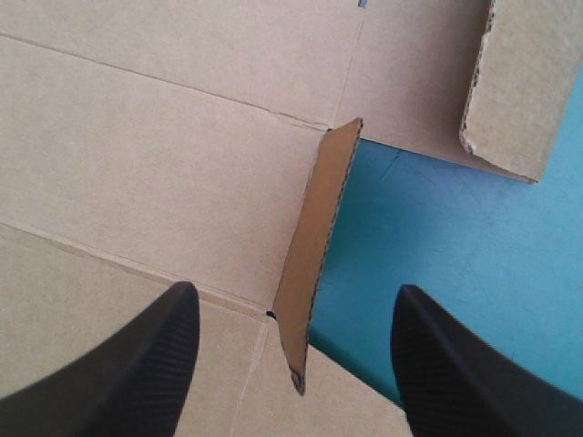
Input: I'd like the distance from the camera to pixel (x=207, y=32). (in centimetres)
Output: I'd say 23.5 cm.
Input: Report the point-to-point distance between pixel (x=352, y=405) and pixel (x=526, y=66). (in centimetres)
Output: Close to 18.3 cm.
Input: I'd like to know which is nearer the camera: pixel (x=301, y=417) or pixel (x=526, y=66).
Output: Looks like pixel (x=526, y=66).
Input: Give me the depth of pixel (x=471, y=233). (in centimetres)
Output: Somewhere near 22.3 cm.
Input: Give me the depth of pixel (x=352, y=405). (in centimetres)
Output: Roughly 24.0 cm from the viewpoint.
